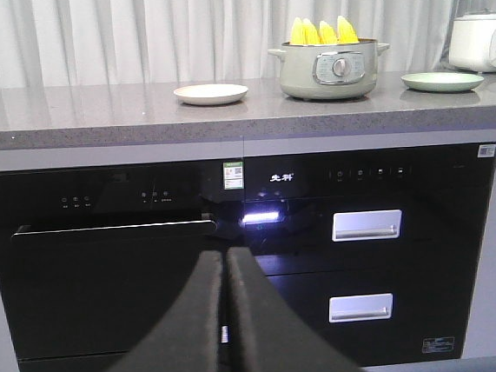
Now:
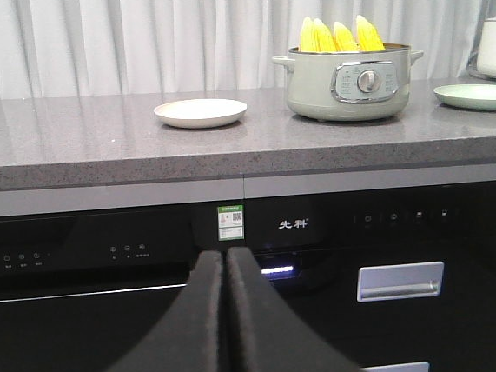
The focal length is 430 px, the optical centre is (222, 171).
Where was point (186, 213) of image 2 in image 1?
[199, 167]
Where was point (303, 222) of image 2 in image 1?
[289, 176]
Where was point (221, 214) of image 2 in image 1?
[226, 168]
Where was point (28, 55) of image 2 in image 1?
[67, 50]
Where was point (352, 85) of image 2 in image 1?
[328, 70]
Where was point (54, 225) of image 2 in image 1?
[100, 175]
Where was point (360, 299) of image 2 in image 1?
[335, 239]
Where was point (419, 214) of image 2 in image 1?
[380, 171]
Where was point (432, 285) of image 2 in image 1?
[392, 229]
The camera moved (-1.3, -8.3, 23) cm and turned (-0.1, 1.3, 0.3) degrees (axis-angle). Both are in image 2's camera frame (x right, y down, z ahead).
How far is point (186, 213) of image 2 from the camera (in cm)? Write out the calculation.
Same point in image 1: (199, 167)
Lens distortion: small
With the camera's turn undone = (199, 167) rotated by (0.1, -1.3, -0.3) degrees = (189, 166)
Parallax in y = 166 - 213 = -47 px
Pixels from centre = 166 - 171 = -5 px
Depth = (focal length * move down - pixels from centre * move ahead) / parallax = (430 * (-8.3) - (-5) * 23) / (-47) = (-3569 - (-115)) / (-47) = -3454 / (-47) = 73.5 cm
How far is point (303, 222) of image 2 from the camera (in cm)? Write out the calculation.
Same point in image 1: (289, 176)
Lens distortion: small
With the camera's turn undone = (289, 176) rotated by (0.1, -1.3, -0.3) degrees = (279, 175)
Parallax in y = 175 - 222 = -47 px
Pixels from centre = 175 - 171 = 4 px
Depth = (focal length * move down - pixels from centre * move ahead) / parallax = (430 * (-8.3) - 4 * 23) / (-47) = (-3569 - 92) / (-47) = -3661 / (-47) = 77.9 cm
